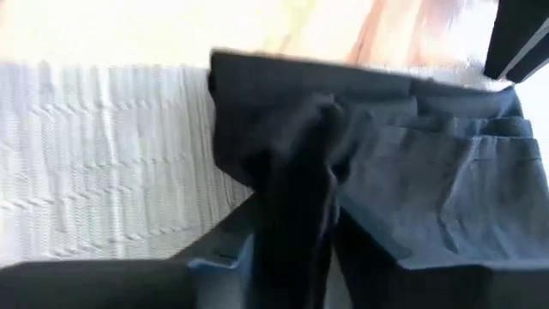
Which one's further back, the spot at pixel (111,45) or the spot at pixel (259,40)?
the spot at pixel (259,40)
What distance separates the spot at pixel (463,222) from the camera?
17.6 centimetres
Check whether the distance from the camera to the spot at pixel (226,41) is below 6 centimetres. Answer yes or no.
no
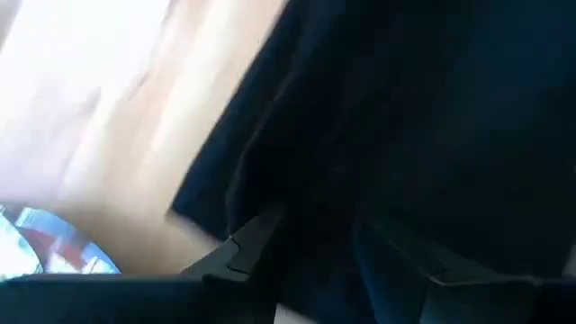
Which one's further back, the spot at pixel (442,300) or the spot at pixel (336,209)?
the spot at pixel (336,209)
What distance separates the spot at pixel (294,25) from the camera?
13.9 centimetres
Check whether the distance from the camera to the spot at pixel (166,104) is below 25 centimetres. Answer yes or no.
yes
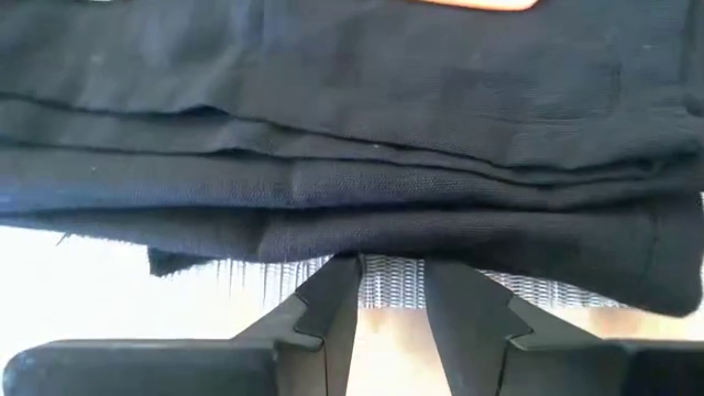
What distance separates the spot at pixel (149,182) from the camera?
10.3 centimetres
Check whether the distance from the camera to the spot at pixel (495,295) is below 5.3 centimetres. Answer yes or no.
no
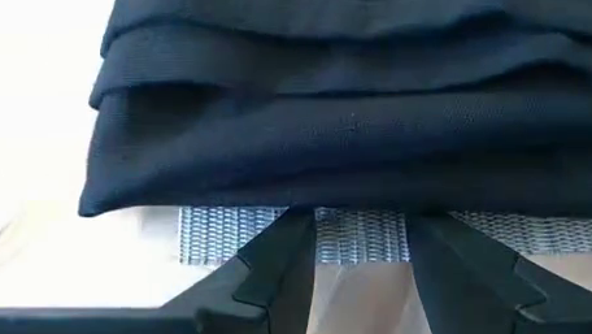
What distance separates the spot at pixel (417,177) from the camera?
9.6 centimetres
Check whether the distance from the camera to the spot at pixel (186,9) is below 7 centimetres. Answer yes or no.
no
